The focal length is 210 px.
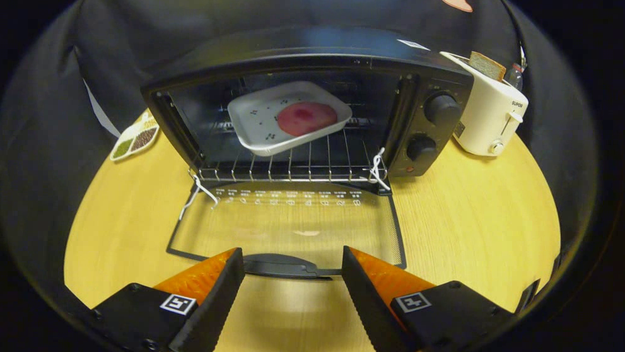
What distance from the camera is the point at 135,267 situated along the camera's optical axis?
181 mm

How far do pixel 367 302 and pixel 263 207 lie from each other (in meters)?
0.20

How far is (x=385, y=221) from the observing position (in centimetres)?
24.7

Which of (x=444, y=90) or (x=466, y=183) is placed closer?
(x=444, y=90)

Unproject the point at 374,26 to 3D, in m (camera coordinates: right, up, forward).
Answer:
(0.196, 0.495, 0.429)

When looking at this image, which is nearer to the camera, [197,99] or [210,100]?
[197,99]

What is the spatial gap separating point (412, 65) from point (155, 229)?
1.236ft

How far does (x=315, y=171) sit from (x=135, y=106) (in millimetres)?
753

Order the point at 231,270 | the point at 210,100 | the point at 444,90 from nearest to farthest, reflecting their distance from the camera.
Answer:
the point at 231,270 → the point at 444,90 → the point at 210,100

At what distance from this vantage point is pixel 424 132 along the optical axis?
196 mm

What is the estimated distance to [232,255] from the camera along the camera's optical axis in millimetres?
126

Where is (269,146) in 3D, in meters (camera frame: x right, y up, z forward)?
(-0.047, 0.038, 0.221)

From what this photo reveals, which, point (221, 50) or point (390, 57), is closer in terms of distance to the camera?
point (390, 57)

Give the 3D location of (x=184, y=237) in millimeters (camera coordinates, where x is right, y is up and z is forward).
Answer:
(-167, -95, 225)

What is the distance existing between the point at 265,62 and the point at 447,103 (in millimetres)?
158

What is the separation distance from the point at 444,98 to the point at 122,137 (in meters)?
0.66

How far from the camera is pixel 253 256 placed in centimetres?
17.7

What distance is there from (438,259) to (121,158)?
2.073 ft

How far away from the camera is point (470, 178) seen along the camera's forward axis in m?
0.29

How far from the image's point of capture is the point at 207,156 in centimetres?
24.7

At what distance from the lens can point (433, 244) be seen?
219 millimetres

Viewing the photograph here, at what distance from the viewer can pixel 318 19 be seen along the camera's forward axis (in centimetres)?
41.5

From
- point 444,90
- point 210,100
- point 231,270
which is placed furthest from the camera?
point 210,100
